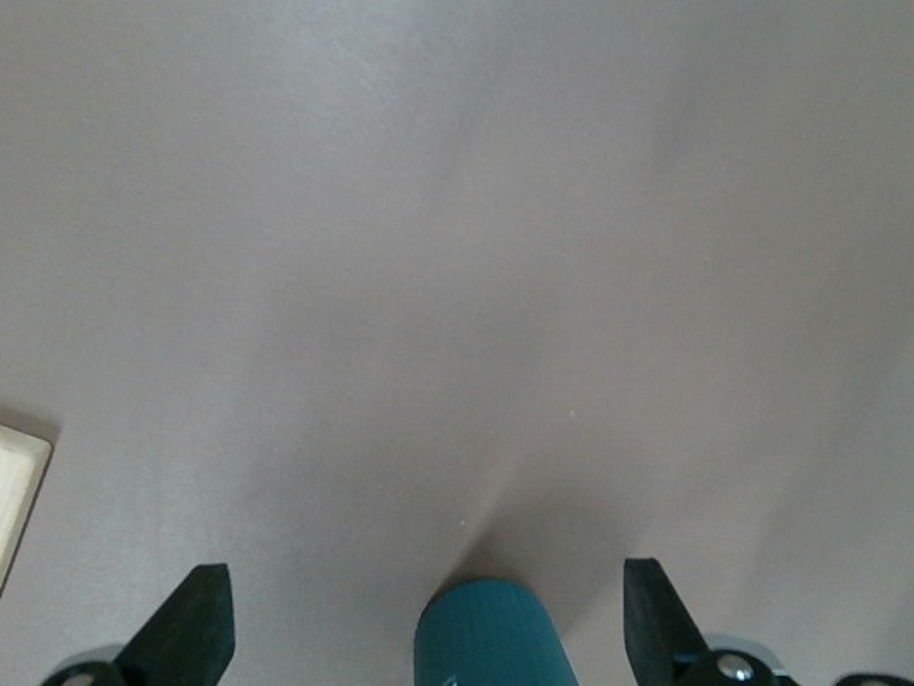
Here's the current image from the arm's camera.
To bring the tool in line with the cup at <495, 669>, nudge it right.
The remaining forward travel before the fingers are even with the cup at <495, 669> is 114 millimetres.
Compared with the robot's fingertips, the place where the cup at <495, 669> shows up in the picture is lower.
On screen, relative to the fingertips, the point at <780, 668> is lower.
